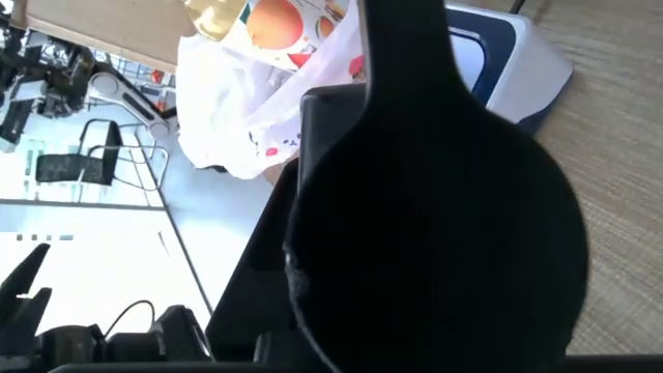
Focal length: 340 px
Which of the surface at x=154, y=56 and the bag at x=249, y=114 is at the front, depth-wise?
bag at x=249, y=114
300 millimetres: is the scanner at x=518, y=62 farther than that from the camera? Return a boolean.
False
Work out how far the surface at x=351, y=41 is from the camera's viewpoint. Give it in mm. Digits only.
268
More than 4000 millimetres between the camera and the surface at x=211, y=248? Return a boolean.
False
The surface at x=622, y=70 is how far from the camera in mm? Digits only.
183
